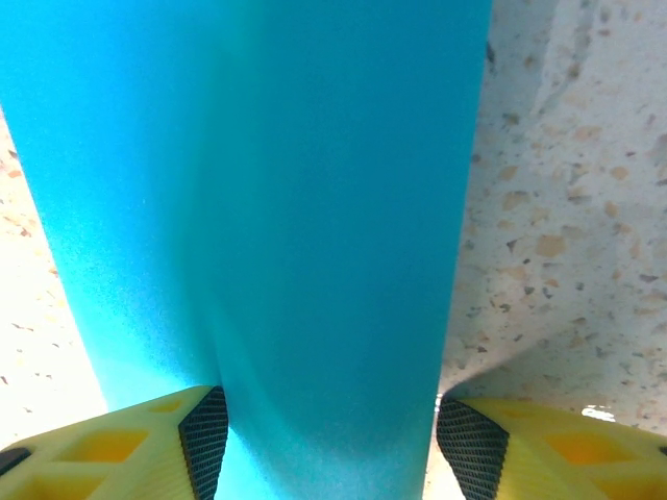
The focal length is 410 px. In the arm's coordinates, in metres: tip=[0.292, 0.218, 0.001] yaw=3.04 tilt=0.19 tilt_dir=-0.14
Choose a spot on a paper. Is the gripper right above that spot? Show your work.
Paper: at (261, 208)
Going straight down, the gripper lands at: (341, 405)
Offset right in the picture ≈ -0.013 m
Offset up in the picture ≈ 0.048 m
Picture right, in the arm's axes = (cos(yaw), sin(yaw)) = (cos(3.04), sin(3.04)) = (-0.995, 0.101)
Picture up, in the arm's axes = (-sin(yaw), cos(yaw)) = (-0.101, -0.995)
Move = offset right × picture right + offset up × picture up = -0.013 × (-0.995, 0.101) + 0.048 × (-0.101, -0.995) = (0.008, -0.049) m
New position = tip + move = (0.292, 0.218) + (0.008, -0.049) = (0.300, 0.169) m
Distance to move = √(0.008² + (-0.049)²) = 0.050 m
Lined up (within 0.02 m)? 0.050 ≥ 0.02, so no
